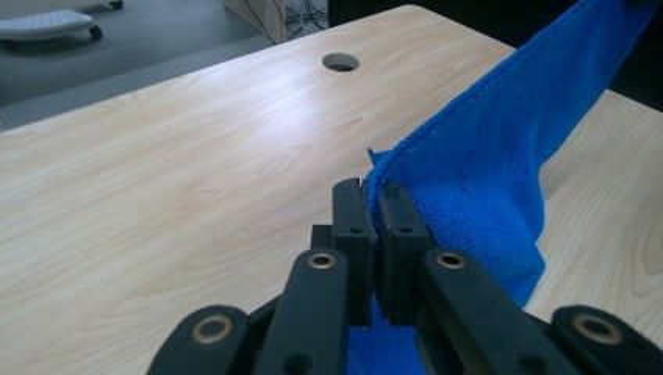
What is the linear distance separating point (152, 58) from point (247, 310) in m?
1.61

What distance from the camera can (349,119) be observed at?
0.37 meters

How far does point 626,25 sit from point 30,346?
410 mm

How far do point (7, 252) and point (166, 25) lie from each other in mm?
1812

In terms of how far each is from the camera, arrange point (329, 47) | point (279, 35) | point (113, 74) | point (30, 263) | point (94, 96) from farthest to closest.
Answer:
point (279, 35) > point (113, 74) > point (94, 96) > point (329, 47) > point (30, 263)

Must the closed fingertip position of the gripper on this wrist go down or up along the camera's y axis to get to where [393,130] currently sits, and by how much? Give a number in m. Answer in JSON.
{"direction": "up", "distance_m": 0.068}

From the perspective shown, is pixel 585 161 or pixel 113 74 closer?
pixel 585 161

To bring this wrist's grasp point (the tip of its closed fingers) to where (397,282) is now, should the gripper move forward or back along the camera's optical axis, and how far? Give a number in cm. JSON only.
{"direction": "back", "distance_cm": 3.5}

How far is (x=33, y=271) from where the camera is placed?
0.23 metres

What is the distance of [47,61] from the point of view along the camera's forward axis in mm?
1423

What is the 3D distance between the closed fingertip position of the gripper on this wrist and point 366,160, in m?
0.22

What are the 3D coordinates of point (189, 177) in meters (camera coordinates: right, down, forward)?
(-0.125, -0.009, 0.298)

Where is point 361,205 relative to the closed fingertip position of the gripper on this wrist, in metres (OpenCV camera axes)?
(-0.001, -0.003, -0.020)

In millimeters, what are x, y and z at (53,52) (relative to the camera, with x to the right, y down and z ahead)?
(-1216, -592, 1472)

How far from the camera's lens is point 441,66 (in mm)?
459

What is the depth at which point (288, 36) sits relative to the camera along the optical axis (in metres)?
1.72

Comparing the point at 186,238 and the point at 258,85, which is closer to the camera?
the point at 186,238

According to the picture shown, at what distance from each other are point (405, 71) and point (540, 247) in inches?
10.76

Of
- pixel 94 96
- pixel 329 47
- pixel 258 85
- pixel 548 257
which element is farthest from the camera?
pixel 94 96

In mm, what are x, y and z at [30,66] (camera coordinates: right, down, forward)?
(-1247, -501, 1393)

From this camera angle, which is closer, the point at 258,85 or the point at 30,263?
the point at 30,263

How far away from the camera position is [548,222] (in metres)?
0.29

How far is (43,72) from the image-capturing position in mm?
1374

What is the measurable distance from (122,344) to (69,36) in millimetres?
1923

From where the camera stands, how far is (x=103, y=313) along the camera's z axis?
217 mm

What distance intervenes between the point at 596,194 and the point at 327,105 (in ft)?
0.92

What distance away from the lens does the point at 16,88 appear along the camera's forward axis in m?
1.30
